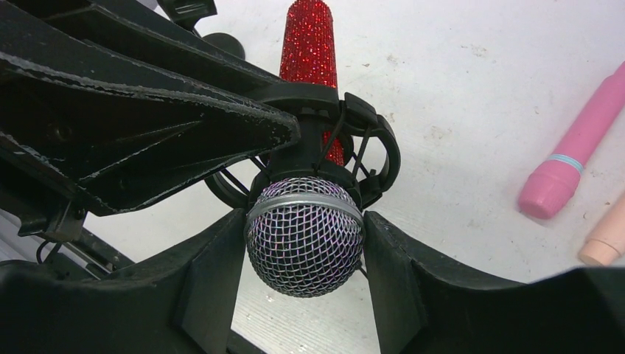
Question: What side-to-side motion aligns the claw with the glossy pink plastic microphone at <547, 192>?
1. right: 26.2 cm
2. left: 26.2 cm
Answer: 1

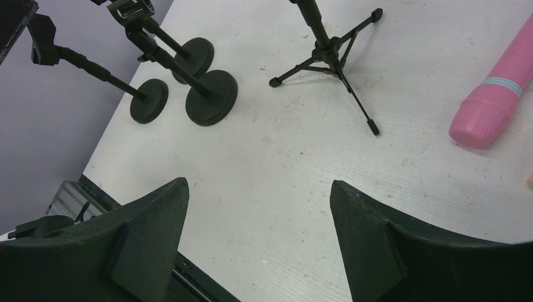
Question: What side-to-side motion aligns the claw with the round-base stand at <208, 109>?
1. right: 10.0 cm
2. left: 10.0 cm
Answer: 2

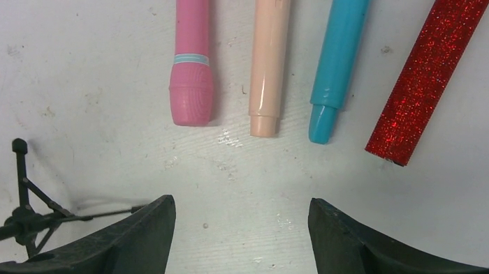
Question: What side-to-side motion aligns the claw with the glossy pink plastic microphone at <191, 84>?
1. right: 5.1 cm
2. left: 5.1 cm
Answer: 2

